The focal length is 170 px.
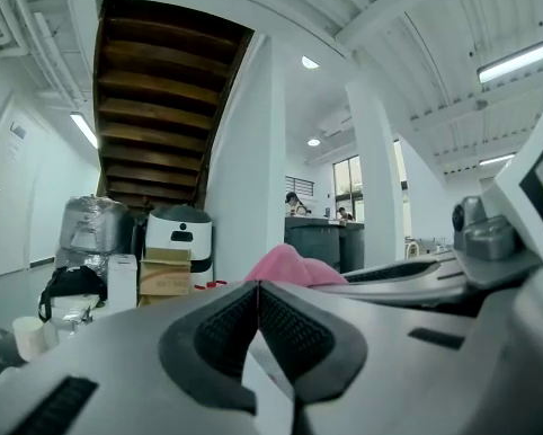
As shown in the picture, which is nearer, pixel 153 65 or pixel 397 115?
pixel 153 65

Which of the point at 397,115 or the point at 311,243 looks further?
the point at 397,115

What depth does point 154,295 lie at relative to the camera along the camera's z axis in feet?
2.907

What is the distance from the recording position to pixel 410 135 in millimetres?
2215

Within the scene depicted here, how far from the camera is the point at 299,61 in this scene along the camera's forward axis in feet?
11.106

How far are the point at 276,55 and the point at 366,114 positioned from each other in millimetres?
879

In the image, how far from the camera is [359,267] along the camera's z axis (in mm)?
1544

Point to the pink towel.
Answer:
[295,269]

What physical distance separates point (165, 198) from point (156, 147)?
771mm

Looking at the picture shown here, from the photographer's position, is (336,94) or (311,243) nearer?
(311,243)

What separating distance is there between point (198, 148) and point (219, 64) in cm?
89.9

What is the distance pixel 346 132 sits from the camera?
6.243 m

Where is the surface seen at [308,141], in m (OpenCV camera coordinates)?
(1.657, -3.324, 7.029)

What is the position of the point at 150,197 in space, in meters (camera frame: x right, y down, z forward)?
(-1.651, -0.240, 2.004)

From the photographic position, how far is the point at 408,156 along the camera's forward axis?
15.856 feet

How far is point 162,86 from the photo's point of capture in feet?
3.531

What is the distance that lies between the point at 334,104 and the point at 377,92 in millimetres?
4725

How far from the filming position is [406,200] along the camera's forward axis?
5.402 meters
